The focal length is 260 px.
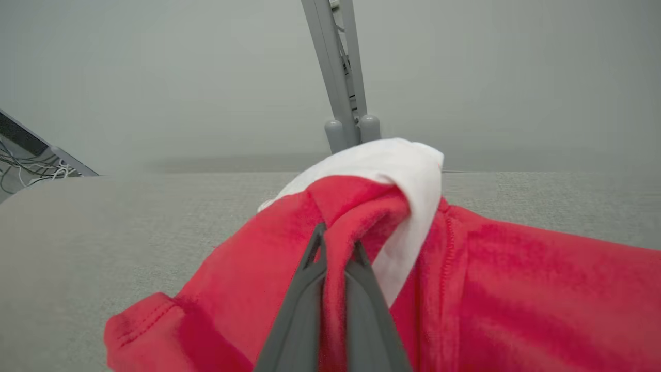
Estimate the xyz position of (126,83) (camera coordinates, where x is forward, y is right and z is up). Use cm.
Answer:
(51.6, -42.2, 21.0)

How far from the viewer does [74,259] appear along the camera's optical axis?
279 mm

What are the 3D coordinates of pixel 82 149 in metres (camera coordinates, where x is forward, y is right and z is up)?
(0.738, -0.741, 0.107)

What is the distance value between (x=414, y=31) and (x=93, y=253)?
0.493 meters

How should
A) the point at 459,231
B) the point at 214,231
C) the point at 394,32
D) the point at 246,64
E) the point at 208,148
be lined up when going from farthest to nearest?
the point at 208,148, the point at 246,64, the point at 394,32, the point at 214,231, the point at 459,231

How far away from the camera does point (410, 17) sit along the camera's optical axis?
34.2 centimetres

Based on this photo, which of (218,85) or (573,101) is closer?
(573,101)

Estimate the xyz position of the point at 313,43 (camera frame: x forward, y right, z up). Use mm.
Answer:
(397, -23, 223)

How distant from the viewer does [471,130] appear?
0.473 metres

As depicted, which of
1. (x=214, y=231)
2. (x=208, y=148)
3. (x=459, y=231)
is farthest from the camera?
(x=208, y=148)

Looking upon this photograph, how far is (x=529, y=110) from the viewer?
0.413m

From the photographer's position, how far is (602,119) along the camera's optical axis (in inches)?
15.49

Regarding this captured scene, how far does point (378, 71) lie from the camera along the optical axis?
41.6 centimetres

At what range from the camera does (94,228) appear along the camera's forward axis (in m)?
0.307

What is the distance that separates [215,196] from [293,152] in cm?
32.5

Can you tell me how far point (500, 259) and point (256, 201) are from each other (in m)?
0.232

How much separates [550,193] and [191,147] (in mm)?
717

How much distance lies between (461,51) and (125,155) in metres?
0.888

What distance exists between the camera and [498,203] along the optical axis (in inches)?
9.25

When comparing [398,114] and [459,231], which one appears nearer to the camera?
[459,231]

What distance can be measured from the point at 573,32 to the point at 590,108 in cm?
14.8

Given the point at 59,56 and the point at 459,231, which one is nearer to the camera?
the point at 459,231

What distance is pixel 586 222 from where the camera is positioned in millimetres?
207
